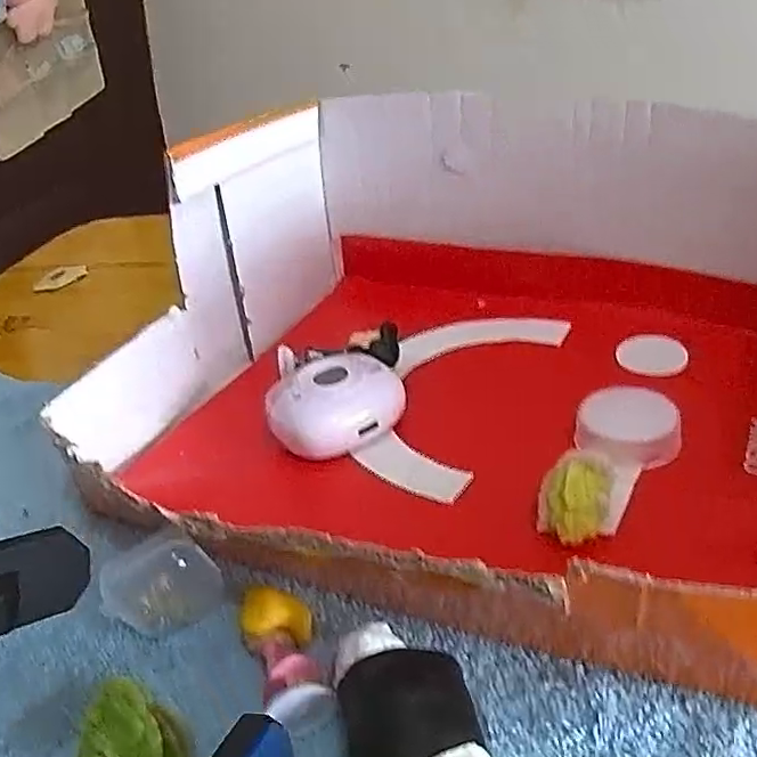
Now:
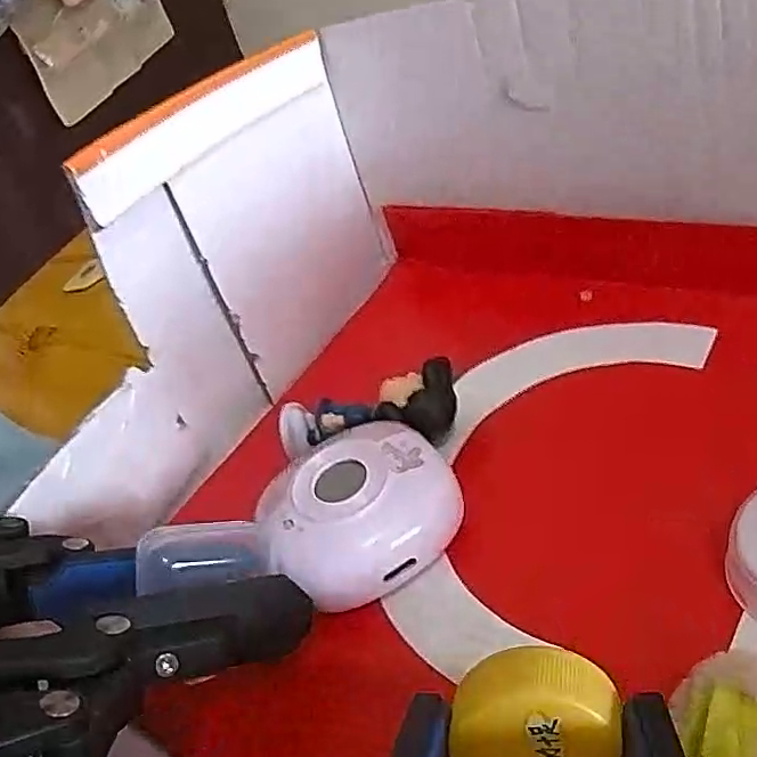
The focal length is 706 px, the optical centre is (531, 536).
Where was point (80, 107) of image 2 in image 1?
[13, 144]
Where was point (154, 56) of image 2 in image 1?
[84, 105]
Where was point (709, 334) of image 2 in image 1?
[565, 326]
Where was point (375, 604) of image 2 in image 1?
[347, 455]
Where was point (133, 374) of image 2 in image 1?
[174, 311]
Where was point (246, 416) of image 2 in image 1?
[236, 364]
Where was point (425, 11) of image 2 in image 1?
[398, 98]
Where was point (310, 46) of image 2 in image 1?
[313, 110]
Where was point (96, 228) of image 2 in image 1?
[175, 202]
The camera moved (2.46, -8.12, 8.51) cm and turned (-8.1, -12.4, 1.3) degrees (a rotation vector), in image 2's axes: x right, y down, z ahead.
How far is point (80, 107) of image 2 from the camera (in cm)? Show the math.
In image 1: (13, 144)
Lens distortion: too large to triangulate
Estimated depth ~ 92.8 cm
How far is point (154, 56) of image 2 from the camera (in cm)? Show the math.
In image 1: (84, 105)
Lens distortion: too large to triangulate
Estimated depth ~ 103.1 cm
